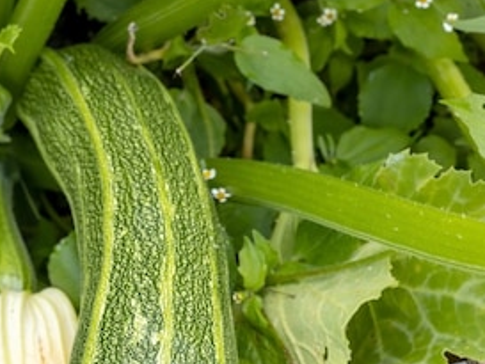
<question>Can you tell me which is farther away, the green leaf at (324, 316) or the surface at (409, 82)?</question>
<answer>the surface at (409, 82)</answer>
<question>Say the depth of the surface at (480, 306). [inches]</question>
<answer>38.7 inches</answer>
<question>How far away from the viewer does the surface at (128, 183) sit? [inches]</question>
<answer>38.2 inches</answer>
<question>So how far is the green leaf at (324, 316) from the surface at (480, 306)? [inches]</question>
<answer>3.1 inches</answer>
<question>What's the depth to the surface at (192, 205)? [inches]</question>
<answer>38.4 inches</answer>
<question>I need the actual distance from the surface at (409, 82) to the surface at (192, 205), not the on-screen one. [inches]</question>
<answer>8.6 inches</answer>
